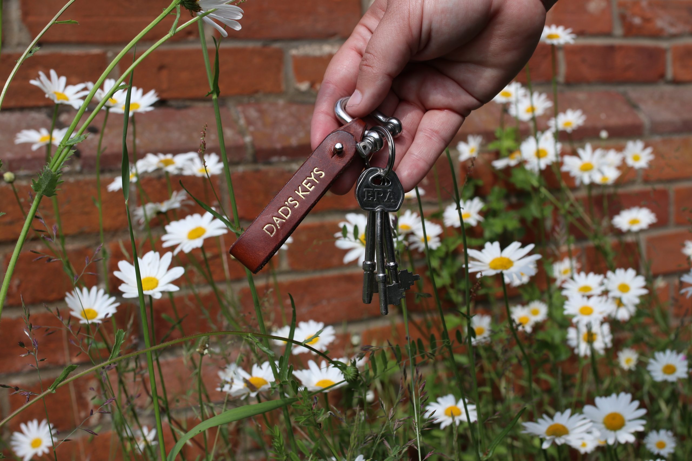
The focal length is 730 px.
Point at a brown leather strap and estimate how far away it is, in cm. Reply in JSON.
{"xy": [298, 197], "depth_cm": 36.8}
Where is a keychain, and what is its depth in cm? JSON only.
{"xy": [369, 197], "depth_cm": 37.1}
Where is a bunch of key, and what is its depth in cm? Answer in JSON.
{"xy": [382, 238], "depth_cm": 36.1}
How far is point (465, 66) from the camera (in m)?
0.453
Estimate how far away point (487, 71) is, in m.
0.445
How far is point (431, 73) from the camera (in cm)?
46.5
